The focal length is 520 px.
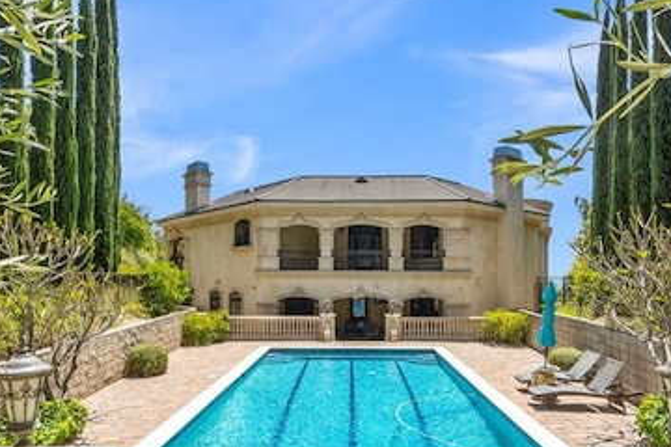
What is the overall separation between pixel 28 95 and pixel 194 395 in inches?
413

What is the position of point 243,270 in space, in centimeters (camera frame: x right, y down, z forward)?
(-468, 253, 2672)

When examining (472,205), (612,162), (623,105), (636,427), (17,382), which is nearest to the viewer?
(623,105)

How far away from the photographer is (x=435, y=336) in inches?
900

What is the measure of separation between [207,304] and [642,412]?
2338 centimetres

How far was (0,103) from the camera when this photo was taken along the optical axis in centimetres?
408

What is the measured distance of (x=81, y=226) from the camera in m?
18.6

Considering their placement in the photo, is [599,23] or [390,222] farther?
[390,222]

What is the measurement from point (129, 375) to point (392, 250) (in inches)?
575

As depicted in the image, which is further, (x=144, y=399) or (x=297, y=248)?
(x=297, y=248)

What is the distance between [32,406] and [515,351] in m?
18.7

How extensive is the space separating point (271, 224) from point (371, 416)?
1592 cm

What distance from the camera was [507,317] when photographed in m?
21.3

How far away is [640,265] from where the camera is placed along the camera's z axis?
9591 mm

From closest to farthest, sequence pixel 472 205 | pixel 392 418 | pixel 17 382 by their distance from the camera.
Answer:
1. pixel 17 382
2. pixel 392 418
3. pixel 472 205

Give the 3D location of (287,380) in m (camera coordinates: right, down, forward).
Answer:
(-1.43, 4.86, 15.62)

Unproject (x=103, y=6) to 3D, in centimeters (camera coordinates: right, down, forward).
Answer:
(-901, -836, 2140)

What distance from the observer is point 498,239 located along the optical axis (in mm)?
26681

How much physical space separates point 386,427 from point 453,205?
1659 cm

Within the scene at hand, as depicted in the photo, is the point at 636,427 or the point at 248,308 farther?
the point at 248,308

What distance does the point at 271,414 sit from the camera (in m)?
11.8

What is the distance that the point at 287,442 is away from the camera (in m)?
9.71

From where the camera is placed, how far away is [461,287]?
83.8 ft
